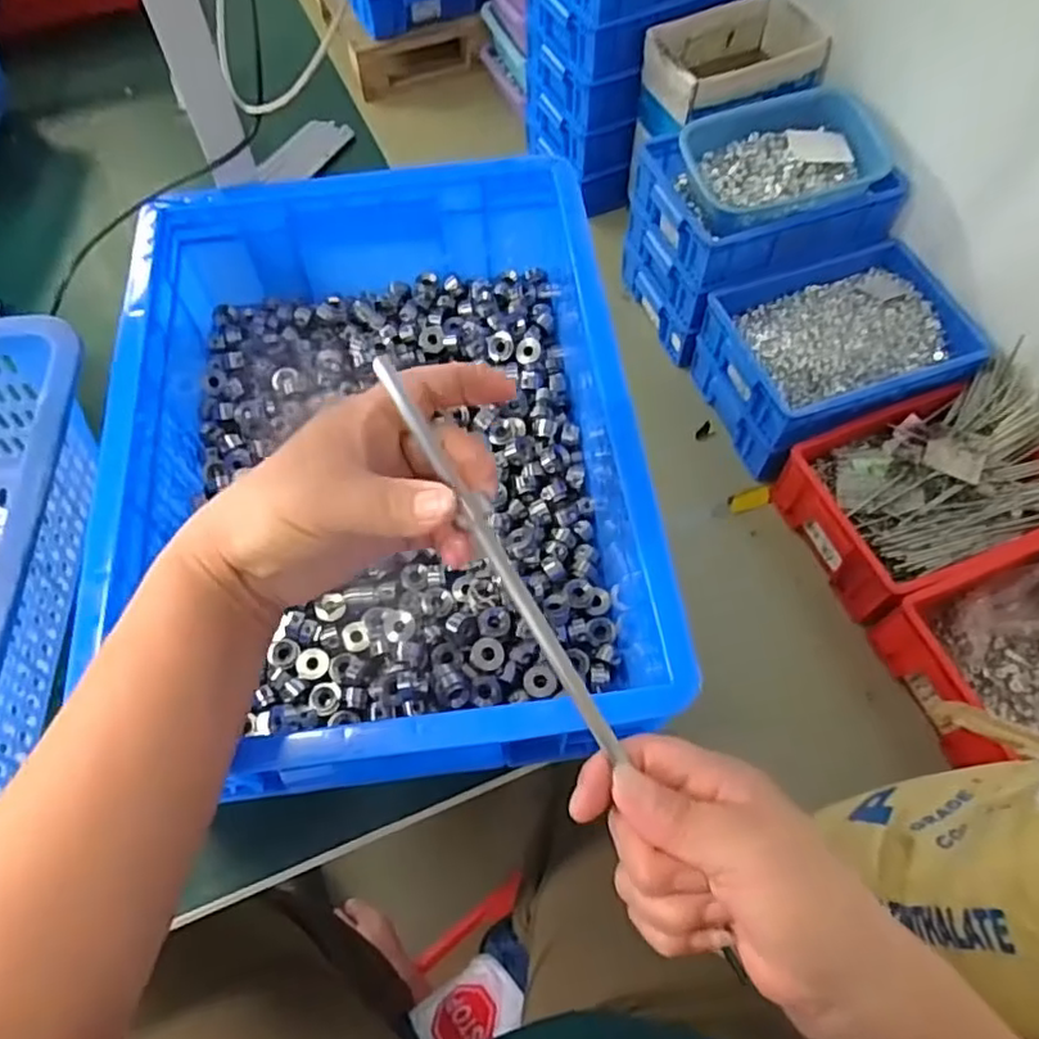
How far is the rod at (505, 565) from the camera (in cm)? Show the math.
Endpoints: (380, 356), (619, 762)
Physical size ~ 19.9 cm
Size in pixels = sqrt((619 - 380)**2 + (762 - 356)**2) = 471 px
Focal length ~ 720 px
Depth = focal length * physical size / size in pixels = 720 * 19.9 / 471 = 30.4 cm
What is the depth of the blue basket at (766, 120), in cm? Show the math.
Endpoints: (691, 191), (882, 130)
Physical size ~ 38.7 cm
Size in pixels = sqrt((882 - 691)**2 + (191 - 130)**2) = 201 px
Depth = focal length * physical size / size in pixels = 720 * 38.7 / 201 = 138.6 cm
